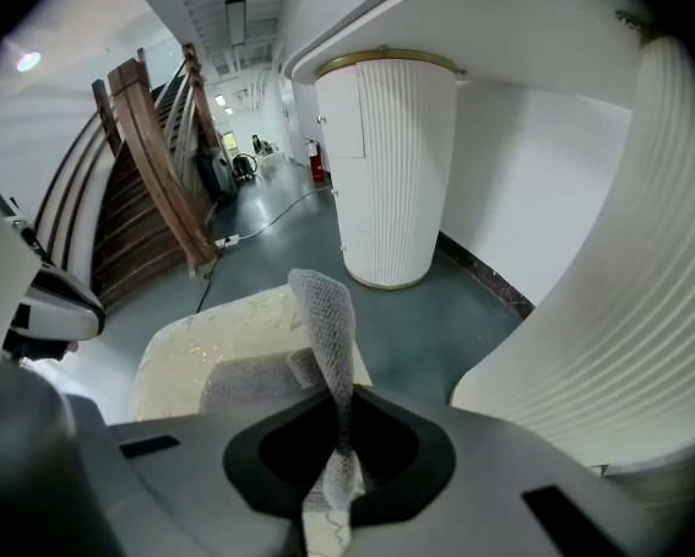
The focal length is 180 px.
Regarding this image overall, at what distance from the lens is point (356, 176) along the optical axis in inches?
19.33

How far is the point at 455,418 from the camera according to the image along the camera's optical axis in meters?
0.06

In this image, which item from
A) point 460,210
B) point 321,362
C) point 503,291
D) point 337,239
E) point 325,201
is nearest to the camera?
point 321,362

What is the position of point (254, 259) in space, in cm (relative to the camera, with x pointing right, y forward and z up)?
(-55.8, 104.7, 12.0)

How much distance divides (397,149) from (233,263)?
3.533 feet

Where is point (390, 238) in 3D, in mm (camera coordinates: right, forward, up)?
(139, 591, 130)

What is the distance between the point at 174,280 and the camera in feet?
3.28

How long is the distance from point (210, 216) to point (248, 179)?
1903 millimetres

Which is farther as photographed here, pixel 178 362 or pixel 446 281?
pixel 446 281

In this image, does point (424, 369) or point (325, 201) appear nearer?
point (424, 369)

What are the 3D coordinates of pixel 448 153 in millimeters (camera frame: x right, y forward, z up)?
(289, 453, 364)

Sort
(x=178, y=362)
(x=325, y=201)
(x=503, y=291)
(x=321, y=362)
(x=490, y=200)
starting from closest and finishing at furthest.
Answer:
(x=321, y=362), (x=178, y=362), (x=490, y=200), (x=503, y=291), (x=325, y=201)

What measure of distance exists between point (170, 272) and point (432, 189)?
167.3 cm

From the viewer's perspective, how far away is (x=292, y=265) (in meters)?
0.96

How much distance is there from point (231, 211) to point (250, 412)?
7.461 feet

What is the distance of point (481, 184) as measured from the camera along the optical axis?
0.59m

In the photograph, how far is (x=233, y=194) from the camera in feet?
7.04

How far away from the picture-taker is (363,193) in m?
0.52

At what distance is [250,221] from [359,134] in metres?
1.41

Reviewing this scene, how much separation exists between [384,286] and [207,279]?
3.320 feet

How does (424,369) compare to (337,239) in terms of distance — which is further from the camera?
(337,239)

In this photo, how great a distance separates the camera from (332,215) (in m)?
1.35

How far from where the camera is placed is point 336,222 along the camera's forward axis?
4.098 ft
